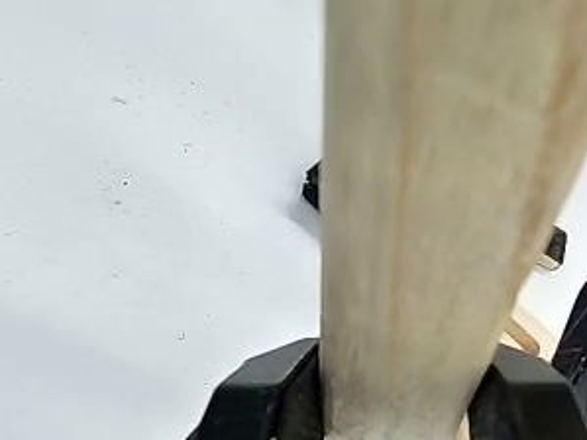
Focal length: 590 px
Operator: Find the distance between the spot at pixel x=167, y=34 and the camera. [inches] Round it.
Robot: The spot at pixel x=167, y=34 sits about 13 in away.
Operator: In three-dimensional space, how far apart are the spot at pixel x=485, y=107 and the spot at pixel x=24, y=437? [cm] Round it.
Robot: Close to 22 cm.
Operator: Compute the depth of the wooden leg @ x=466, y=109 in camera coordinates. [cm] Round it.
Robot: Its depth is about 5 cm.
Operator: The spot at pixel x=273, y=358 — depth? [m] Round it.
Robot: Maybe 0.09 m.
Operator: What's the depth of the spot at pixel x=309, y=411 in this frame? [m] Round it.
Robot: Somewhere near 0.08 m.
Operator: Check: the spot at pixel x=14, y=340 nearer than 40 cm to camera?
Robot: Yes
